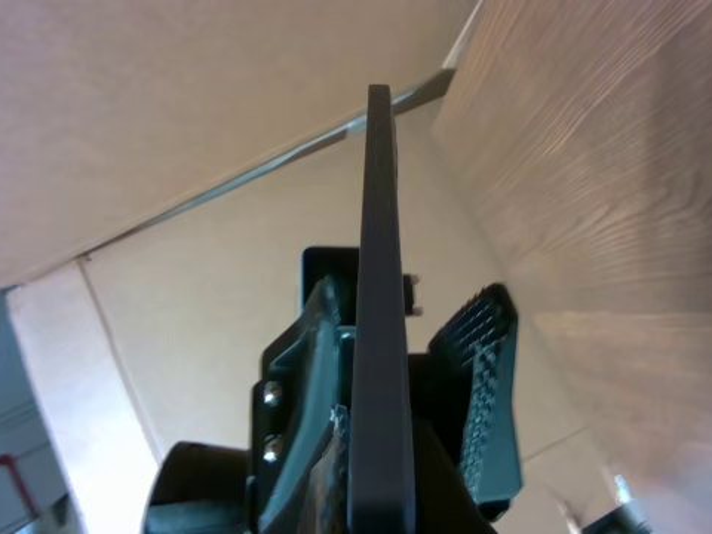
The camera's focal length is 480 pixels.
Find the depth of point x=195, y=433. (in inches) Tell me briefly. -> In this image, the depth of point x=195, y=433 is roughly 32.9 inches.
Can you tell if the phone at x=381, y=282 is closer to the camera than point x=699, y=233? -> yes
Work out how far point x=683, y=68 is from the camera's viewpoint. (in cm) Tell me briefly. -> From the lens, point x=683, y=68 is about 30.5 centimetres away.
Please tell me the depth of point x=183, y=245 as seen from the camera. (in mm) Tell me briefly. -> Point x=183, y=245 has a depth from the camera of 846 millimetres.
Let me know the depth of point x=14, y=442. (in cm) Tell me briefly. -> The range from the camera to point x=14, y=442 is 239.9 centimetres.
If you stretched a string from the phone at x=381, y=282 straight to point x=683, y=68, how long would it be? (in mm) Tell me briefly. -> A string stretched from the phone at x=381, y=282 to point x=683, y=68 would measure 336 millimetres.
